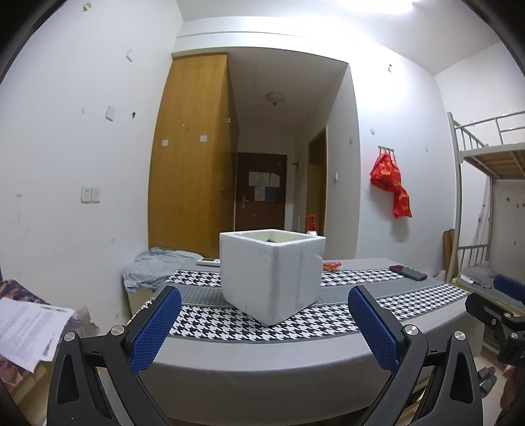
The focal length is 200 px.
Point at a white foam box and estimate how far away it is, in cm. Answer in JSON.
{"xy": [270, 281], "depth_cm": 33.9}
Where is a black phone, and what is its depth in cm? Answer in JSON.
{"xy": [412, 274], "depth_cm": 58.5}
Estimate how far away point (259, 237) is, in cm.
51.8
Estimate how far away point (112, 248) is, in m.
1.062
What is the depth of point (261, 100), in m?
2.639
